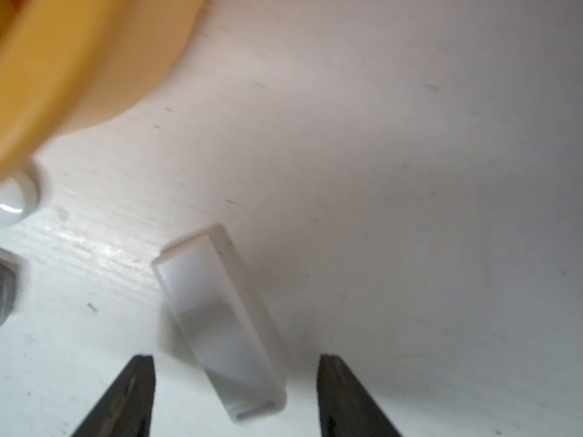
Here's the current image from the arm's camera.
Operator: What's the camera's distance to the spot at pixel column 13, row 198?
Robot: That's 8.1cm.
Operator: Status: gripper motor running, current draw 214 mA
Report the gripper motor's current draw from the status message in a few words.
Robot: 214 mA
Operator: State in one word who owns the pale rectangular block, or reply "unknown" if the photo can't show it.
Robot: Unknown
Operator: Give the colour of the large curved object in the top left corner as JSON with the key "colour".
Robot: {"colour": "yellow"}
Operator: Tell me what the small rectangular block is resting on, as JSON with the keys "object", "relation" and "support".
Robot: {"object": "rectangular block", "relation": "on", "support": "pale flat surface"}
